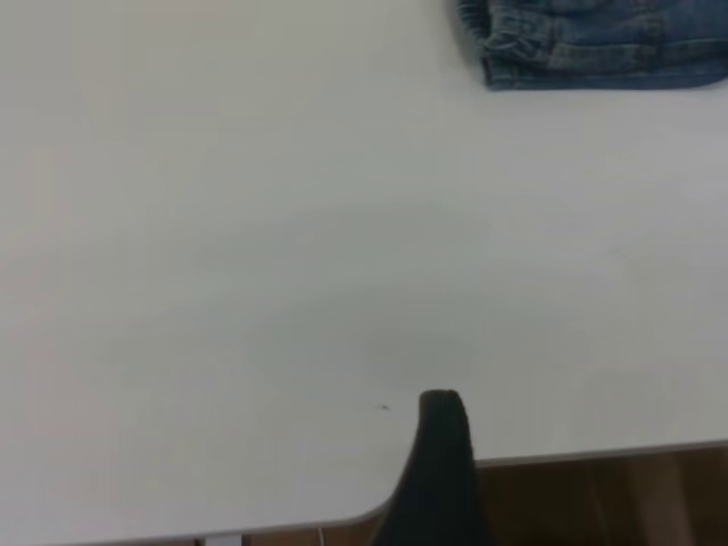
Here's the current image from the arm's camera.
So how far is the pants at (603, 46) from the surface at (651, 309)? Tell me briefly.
Close to 19.5 centimeters.
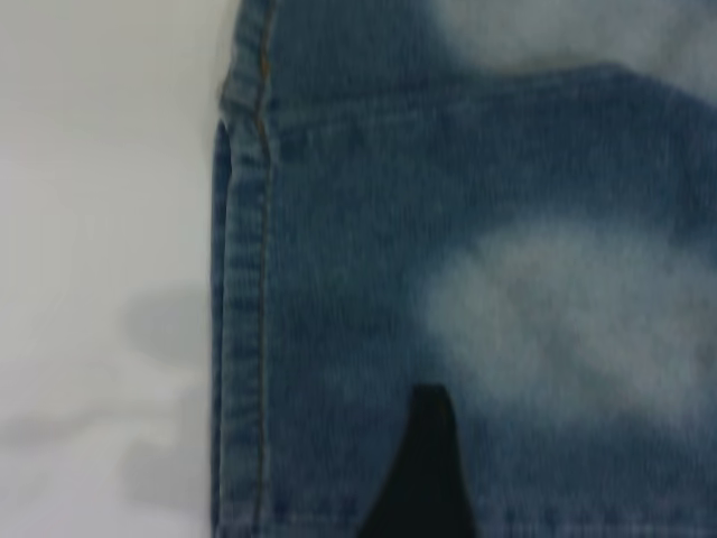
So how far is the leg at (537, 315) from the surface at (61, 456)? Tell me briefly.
Close to 19.4 centimeters.
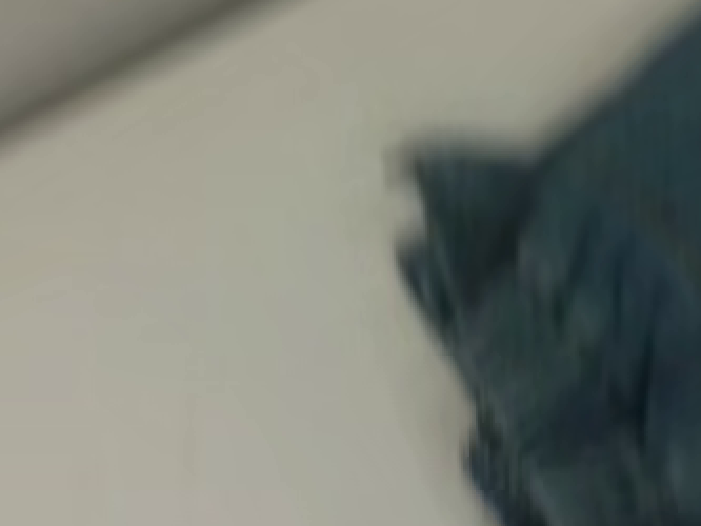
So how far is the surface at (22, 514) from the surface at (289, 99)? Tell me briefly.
Close to 20.3 centimeters.
